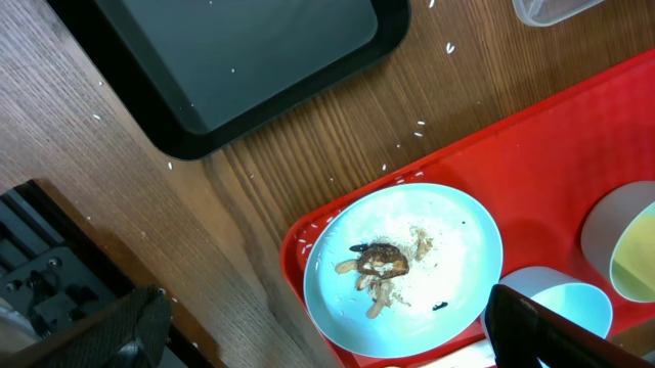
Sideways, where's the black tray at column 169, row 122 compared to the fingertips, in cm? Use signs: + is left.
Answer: +11.7
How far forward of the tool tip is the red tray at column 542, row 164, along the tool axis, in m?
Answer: 0.210
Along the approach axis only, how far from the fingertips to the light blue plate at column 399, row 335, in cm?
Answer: 16.3
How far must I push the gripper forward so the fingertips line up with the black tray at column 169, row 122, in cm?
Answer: 16.7
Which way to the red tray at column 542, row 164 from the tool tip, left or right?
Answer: right
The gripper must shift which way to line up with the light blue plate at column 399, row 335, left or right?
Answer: right
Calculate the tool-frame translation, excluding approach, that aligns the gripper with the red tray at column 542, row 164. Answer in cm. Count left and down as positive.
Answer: -19.6, +4.4
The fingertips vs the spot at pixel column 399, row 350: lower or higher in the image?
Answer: higher
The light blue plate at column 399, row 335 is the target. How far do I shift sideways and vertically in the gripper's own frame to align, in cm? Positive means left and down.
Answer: -7.2, +21.3
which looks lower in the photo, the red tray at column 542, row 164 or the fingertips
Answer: the fingertips
